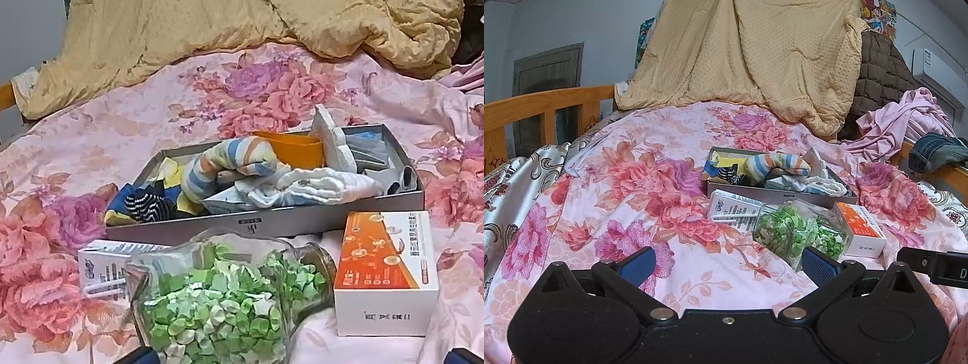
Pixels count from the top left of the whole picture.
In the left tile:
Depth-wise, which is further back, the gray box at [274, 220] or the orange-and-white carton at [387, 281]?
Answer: The gray box
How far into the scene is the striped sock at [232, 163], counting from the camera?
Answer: 44.2 cm
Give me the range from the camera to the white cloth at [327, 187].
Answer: 40.3 cm
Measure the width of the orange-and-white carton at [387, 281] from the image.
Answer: 7.5 cm
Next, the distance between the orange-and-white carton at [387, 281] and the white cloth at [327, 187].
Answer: 12.4 cm
